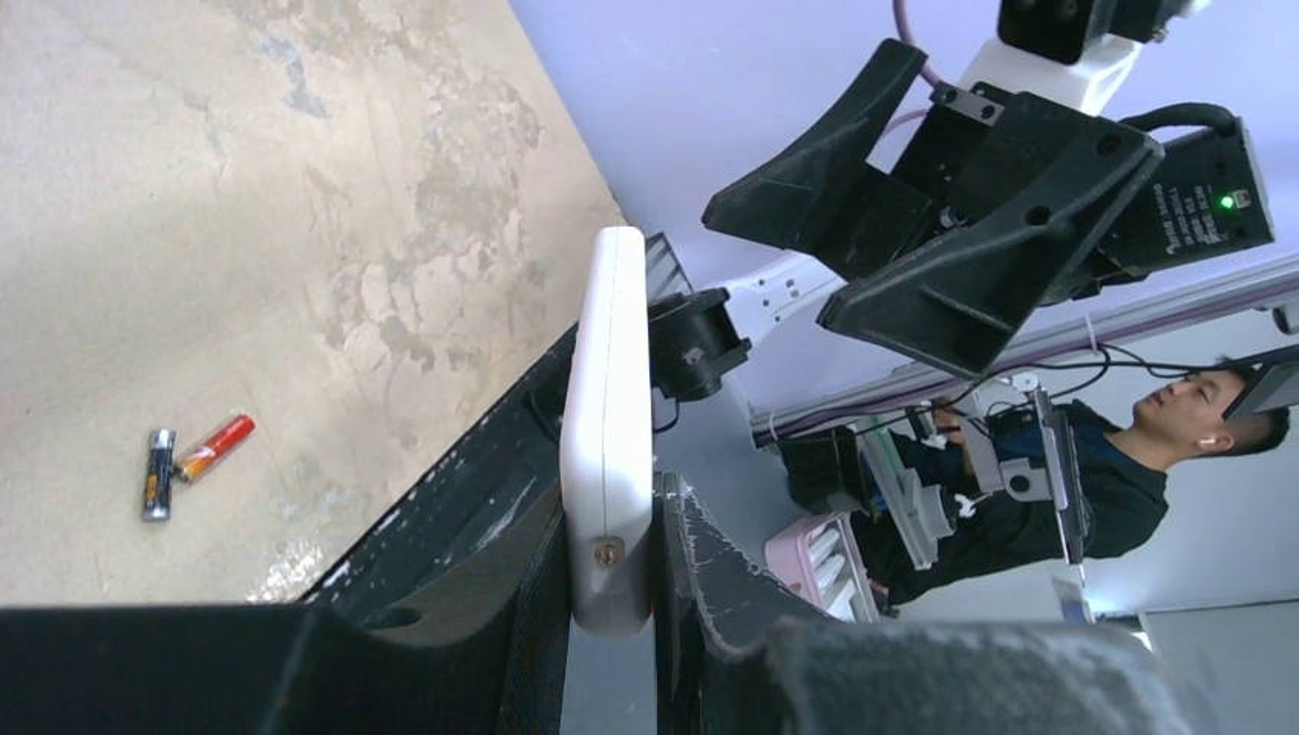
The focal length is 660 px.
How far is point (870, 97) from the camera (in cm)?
28.6
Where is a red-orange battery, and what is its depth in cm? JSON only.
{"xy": [218, 444], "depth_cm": 32.4}
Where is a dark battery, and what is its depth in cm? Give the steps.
Pixel: (164, 437)
Endpoints: (156, 521), (162, 430)
Size in pixels = sqrt((162 - 156)**2 + (521 - 430)**2) = 91 px
Physical size ~ 4.2 cm
Depth = focal length * physical size / size in pixels = 660 * 4.2 / 91 = 30.5 cm
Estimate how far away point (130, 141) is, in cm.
34.1
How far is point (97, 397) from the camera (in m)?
0.295
